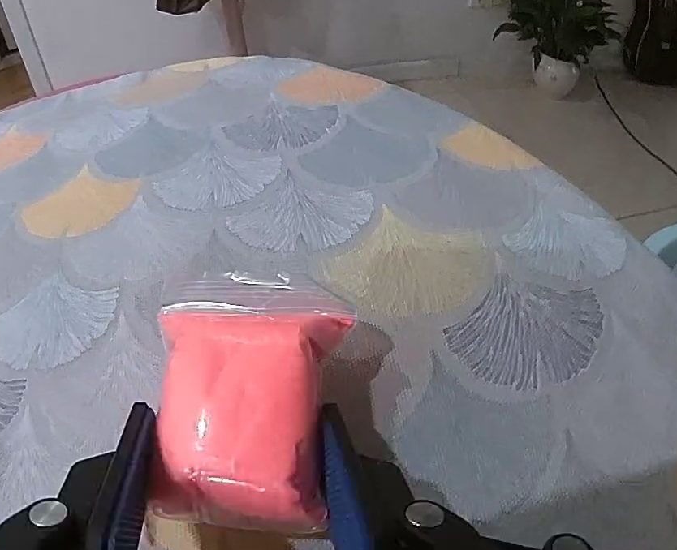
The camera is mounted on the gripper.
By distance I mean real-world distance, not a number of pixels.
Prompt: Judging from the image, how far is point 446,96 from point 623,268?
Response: 67.9 inches

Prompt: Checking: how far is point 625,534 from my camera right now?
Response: 4.3 inches

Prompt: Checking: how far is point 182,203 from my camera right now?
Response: 7.7 inches

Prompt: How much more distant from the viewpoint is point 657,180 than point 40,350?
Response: 51.5 inches

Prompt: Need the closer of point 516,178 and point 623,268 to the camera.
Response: Point 623,268

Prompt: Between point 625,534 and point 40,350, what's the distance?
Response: 7.7 inches

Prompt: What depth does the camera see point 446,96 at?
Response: 68.4 inches

